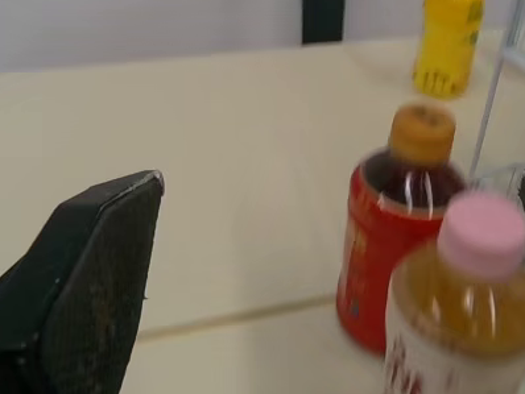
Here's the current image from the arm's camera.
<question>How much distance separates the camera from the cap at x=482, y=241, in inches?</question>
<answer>7.0 inches</answer>
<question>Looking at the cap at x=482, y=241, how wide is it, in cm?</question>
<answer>2.9 centimetres</answer>
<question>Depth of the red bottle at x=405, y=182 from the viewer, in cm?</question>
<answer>25.0 centimetres</answer>
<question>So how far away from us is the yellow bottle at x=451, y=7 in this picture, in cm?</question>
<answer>51.1 centimetres</answer>
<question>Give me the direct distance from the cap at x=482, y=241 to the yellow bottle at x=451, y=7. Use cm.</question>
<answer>38.2 centimetres</answer>
